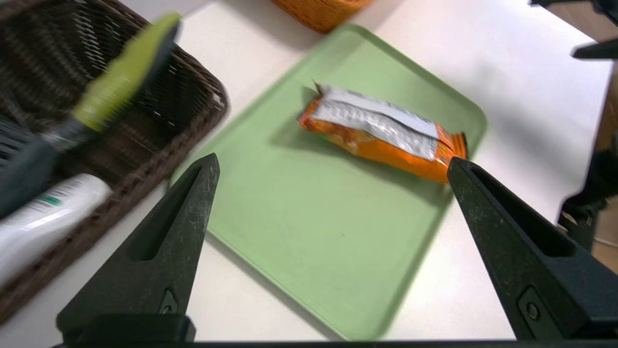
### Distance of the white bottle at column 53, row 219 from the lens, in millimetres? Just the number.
228

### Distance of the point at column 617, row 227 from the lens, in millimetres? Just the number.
1236

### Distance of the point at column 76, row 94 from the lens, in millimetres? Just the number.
330

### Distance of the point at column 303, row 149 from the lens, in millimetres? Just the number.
380

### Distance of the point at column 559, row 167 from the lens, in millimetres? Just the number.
460

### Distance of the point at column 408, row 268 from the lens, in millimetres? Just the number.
343

